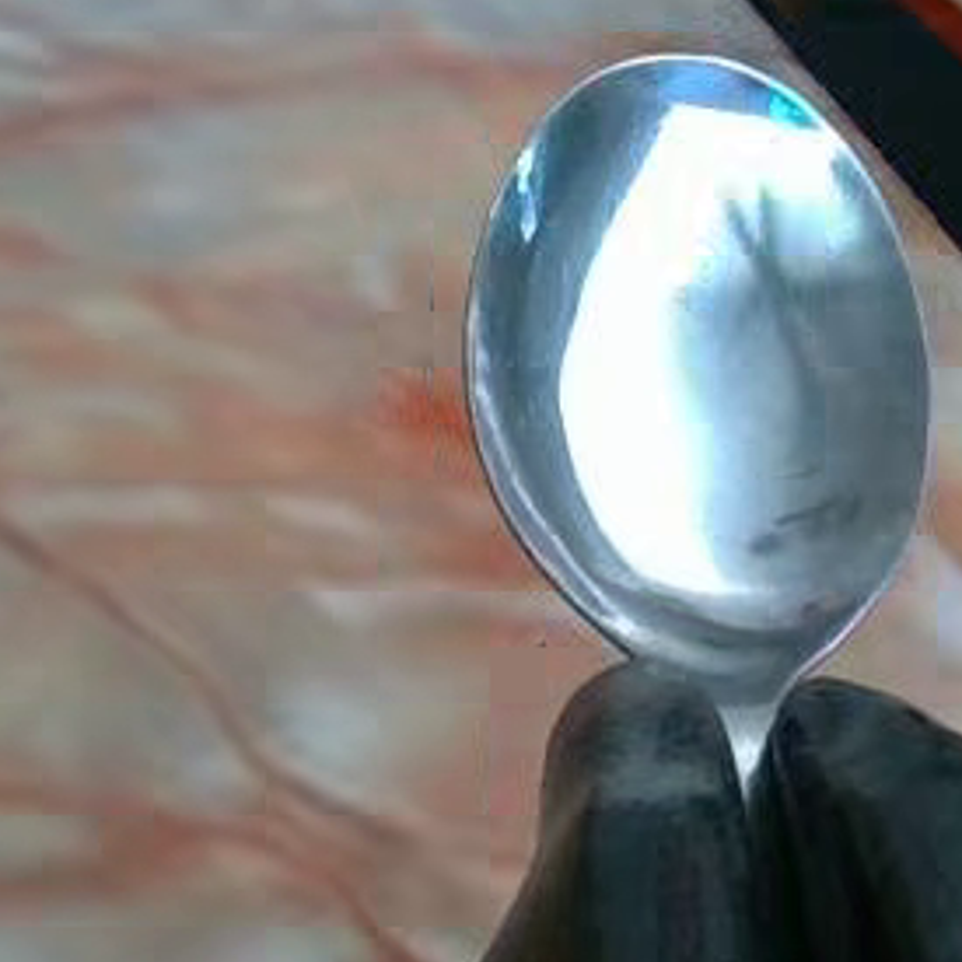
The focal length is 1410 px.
(1) From this photo, how wide is the metal spoon @ (704, 362)? (in centimeters)
Solution: Edge to edge, the metal spoon @ (704, 362) spans 4.5 centimeters.
